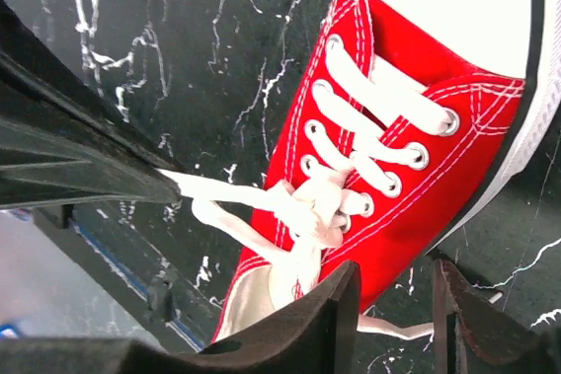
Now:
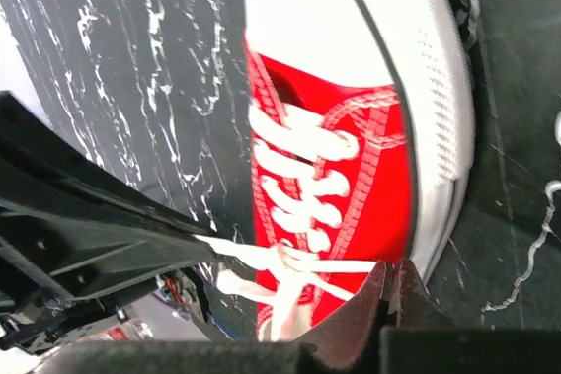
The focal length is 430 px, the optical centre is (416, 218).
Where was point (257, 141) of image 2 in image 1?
[321, 80]
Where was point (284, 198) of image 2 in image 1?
[331, 150]
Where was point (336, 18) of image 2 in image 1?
[501, 6]
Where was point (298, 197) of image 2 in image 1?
[347, 153]
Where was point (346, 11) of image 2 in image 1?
[516, 5]
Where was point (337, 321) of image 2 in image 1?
on the gripper
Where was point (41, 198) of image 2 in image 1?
out of view
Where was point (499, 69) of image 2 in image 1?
out of view
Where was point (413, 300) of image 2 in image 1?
on the gripper
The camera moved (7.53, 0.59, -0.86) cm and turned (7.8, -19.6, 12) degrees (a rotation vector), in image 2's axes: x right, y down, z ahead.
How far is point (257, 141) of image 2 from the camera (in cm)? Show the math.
Same point in image 1: (321, 80)
Lens distortion: small
With the camera's turn undone = (321, 80) rotated by (-7.8, 19.6, -12) degrees = (450, 151)
Parallax in x = 450 - 257 = 193 px
Pixels from centre = 450 - 416 = 34 px
Depth = (focal length * move right - pixels from centre * move ahead) / parallax = (430 * 7.53 - 34 * (-0.86)) / 193 = (3237.9 - (-29.24)) / 193 = 3267.14 / 193 = 16.9 cm
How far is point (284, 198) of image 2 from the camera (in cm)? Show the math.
Same point in image 1: (331, 150)
Lens distortion: small
With the camera's turn undone = (331, 150) rotated by (-7.8, 19.6, -12) degrees = (473, 213)
Parallax in x = 473 - 284 = 189 px
Pixels from centre = 473 - 416 = 57 px
Depth = (focal length * move right - pixels from centre * move ahead) / parallax = (430 * 7.53 - 57 * (-0.86)) / 189 = (3237.9 - (-49.02)) / 189 = 3286.92 / 189 = 17.4 cm
